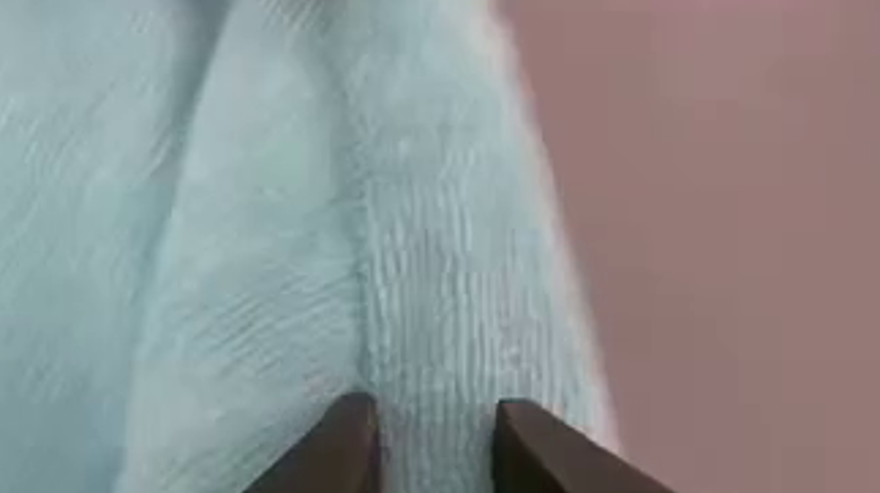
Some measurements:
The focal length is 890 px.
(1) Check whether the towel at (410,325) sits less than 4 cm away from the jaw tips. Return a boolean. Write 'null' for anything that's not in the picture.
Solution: true
